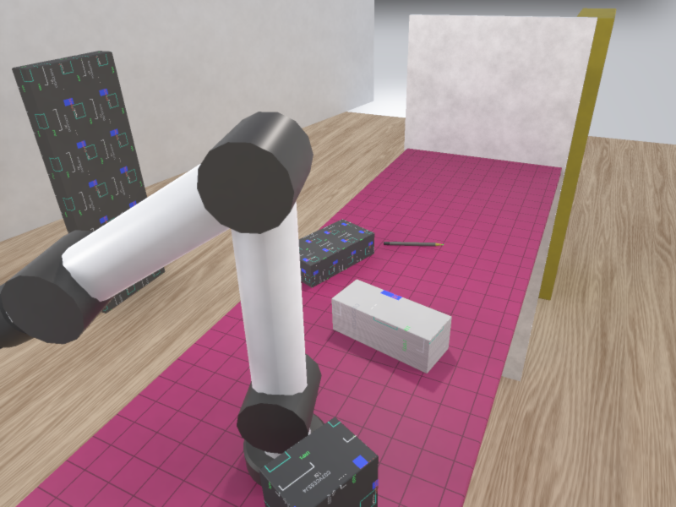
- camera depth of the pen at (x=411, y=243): 46 inches
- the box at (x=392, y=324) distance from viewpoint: 32 inches
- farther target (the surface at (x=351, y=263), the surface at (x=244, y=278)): the surface at (x=351, y=263)
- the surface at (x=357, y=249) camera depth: 44 inches
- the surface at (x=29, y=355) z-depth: 89 inches
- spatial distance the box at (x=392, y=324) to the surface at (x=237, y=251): 15 inches
